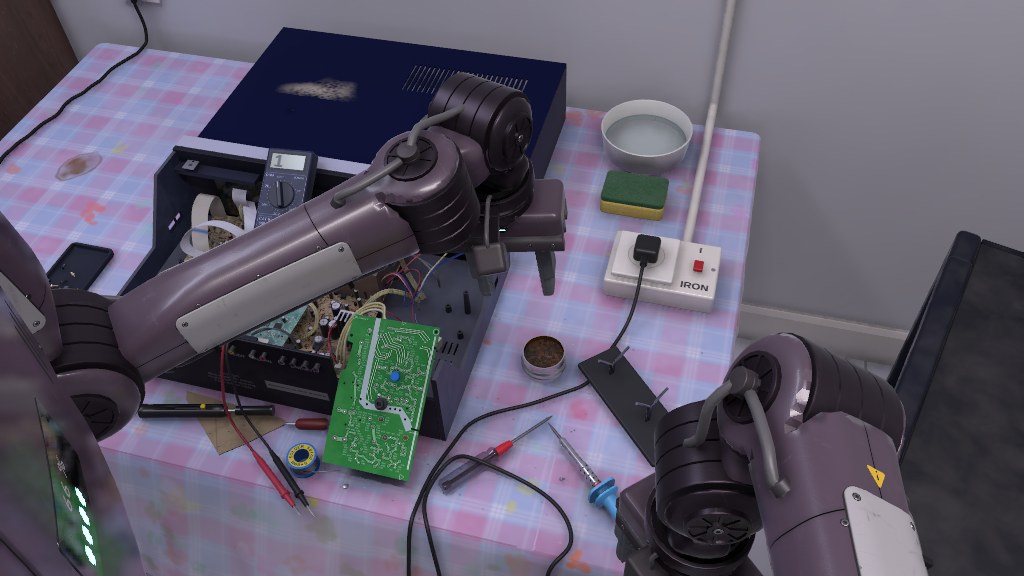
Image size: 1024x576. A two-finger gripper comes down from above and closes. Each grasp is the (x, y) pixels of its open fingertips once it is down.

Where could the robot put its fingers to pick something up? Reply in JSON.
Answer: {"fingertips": [[514, 363], [572, 363]]}

